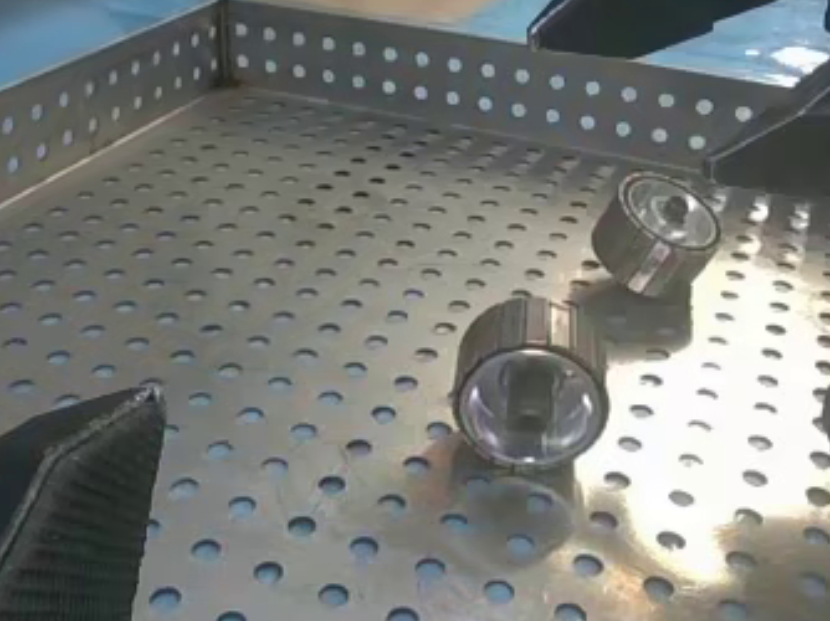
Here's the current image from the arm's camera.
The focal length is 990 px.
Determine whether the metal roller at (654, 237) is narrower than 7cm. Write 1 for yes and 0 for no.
1
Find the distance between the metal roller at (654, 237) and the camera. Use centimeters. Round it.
29cm
